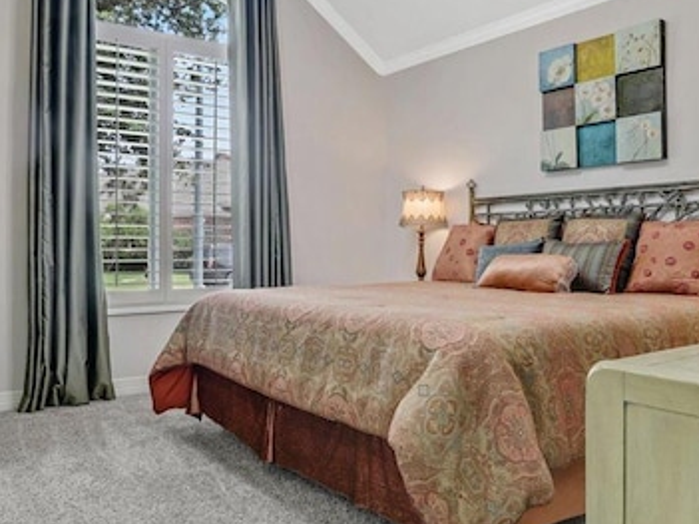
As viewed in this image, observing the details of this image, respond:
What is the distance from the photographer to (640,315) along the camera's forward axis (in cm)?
244

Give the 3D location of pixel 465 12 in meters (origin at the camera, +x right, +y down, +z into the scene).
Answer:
(0.79, -1.72, 4.67)

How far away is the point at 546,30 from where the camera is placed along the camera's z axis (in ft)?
14.2

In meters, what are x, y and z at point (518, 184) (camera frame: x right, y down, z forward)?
(1.11, -0.52, 4.51)

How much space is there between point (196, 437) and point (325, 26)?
3.45 m

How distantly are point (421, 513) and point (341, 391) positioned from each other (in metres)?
0.57

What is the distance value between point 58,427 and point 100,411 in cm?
34

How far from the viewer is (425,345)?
2.04m

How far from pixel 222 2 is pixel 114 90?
3.64 ft

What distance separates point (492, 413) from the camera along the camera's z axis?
6.17 ft

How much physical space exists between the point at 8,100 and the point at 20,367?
5.27 feet

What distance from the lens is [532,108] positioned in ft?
14.5

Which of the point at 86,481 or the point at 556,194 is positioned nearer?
the point at 86,481

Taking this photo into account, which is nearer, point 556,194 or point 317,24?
point 556,194

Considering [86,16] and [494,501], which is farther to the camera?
[86,16]

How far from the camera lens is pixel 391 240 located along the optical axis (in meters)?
5.52

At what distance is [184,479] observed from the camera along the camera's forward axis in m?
2.68

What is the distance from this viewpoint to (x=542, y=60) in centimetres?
430

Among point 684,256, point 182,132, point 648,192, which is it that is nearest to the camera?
point 684,256

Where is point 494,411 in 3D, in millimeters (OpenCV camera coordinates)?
(401, 418, 1883)

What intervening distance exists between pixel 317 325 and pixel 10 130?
2.56 m

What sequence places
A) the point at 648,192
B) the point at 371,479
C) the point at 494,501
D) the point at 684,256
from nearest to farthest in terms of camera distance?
the point at 494,501 → the point at 371,479 → the point at 684,256 → the point at 648,192

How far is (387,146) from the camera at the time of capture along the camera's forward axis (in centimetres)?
559
